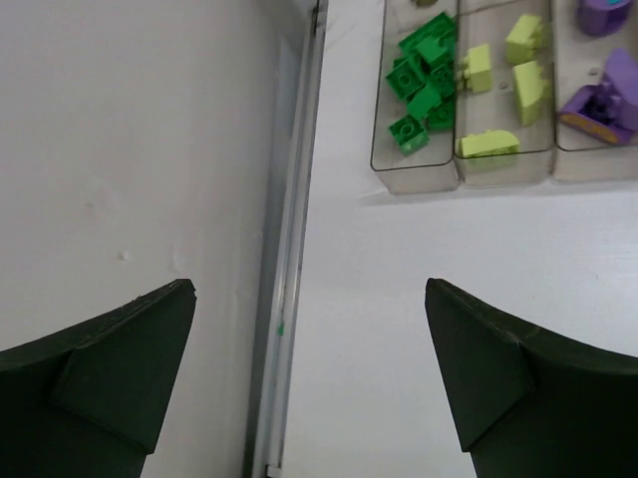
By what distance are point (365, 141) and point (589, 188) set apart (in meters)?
0.232

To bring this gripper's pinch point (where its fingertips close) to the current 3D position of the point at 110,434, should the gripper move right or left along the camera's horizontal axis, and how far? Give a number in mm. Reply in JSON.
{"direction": "left", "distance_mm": 45}

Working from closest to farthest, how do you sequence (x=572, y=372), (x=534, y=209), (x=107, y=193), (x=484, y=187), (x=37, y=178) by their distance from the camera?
(x=572, y=372), (x=37, y=178), (x=107, y=193), (x=534, y=209), (x=484, y=187)

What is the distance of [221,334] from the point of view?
0.455 meters

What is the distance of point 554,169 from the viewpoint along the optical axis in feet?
1.107

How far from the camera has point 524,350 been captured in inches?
3.09

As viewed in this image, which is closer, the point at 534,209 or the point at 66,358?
the point at 66,358

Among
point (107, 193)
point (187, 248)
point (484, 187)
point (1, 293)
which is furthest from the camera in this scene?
point (187, 248)

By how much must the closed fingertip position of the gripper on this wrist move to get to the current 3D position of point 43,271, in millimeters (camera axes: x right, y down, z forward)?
(-196, 3, 130)

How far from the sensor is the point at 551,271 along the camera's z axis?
1.101ft

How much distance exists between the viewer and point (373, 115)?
1.529 ft

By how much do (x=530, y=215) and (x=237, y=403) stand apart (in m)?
0.386

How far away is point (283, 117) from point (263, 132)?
2.33 inches

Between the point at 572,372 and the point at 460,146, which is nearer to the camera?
the point at 572,372

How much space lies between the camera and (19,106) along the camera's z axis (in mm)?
272

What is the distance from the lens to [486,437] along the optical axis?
0.313ft

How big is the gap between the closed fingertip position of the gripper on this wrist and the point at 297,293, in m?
0.299

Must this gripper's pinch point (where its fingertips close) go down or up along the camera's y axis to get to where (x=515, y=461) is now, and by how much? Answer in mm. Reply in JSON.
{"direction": "down", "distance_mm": 30}

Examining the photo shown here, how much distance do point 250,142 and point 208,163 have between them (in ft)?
0.330

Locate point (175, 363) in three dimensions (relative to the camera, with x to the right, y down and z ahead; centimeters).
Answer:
(-5.0, 4.1, 13.4)

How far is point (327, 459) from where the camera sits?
1.229 feet

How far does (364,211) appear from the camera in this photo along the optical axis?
0.433 metres

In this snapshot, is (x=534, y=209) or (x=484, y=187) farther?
(x=484, y=187)

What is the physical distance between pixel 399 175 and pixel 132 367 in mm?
314

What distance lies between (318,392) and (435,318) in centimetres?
29.1

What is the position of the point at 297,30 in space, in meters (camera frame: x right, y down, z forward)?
(-0.041, -0.364, 0.659)

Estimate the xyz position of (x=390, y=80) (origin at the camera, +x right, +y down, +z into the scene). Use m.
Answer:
(0.073, -0.176, 0.416)
